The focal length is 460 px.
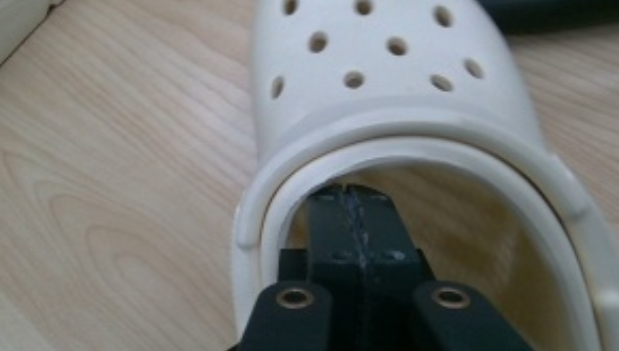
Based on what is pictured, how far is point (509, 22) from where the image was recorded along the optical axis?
8.26 inches

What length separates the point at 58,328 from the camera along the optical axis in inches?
7.82

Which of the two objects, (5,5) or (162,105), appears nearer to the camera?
(162,105)

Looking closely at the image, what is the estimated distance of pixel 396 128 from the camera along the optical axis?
0.098m

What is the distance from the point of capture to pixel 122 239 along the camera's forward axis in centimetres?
21.2

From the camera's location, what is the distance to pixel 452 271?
175 millimetres

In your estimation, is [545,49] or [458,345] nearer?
[458,345]

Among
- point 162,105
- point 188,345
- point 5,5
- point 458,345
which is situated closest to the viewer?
point 458,345

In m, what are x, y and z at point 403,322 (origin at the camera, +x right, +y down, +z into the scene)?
(0.016, 0.025, 0.078)

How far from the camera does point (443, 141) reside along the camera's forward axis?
0.320 feet

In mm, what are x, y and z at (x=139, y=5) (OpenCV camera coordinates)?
(-100, -99, 275)

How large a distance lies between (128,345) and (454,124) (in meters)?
0.163

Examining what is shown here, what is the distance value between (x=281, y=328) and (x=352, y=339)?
20mm

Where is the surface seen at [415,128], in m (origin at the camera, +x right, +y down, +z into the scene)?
(0.022, -0.010, 0.097)

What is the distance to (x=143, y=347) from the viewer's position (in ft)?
0.618

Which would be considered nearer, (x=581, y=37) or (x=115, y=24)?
(x=581, y=37)

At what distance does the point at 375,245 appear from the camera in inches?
3.25

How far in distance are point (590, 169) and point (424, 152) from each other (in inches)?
4.96

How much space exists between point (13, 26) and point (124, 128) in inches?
4.08

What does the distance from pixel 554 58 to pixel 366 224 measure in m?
0.167

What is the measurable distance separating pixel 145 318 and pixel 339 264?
5.69 inches

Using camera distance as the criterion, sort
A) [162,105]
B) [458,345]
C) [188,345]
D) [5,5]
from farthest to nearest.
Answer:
1. [5,5]
2. [162,105]
3. [188,345]
4. [458,345]

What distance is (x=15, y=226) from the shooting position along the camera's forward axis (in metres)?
0.226
